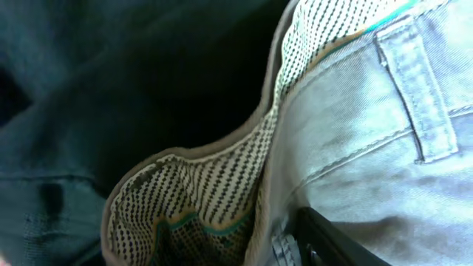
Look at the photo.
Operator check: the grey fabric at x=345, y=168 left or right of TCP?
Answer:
right
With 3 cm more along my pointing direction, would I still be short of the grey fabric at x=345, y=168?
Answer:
no
